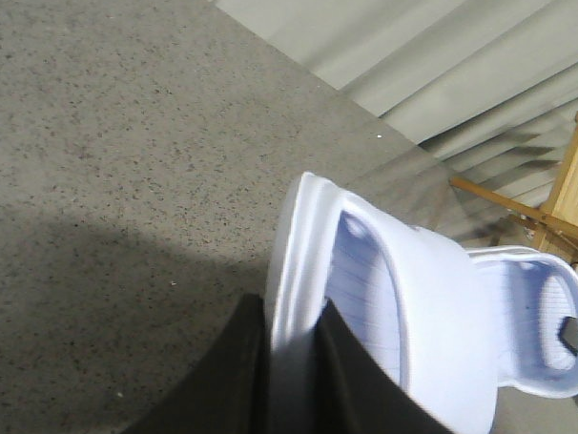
Estimate depth: pixel <57, 322>. Answer: About 23.9 cm.
Which is further off, pixel <365, 157> or pixel <502, 270>? Answer: Pixel <365, 157>.
From the camera, how far is pixel <511, 378>? Answer: About 24.1 cm.
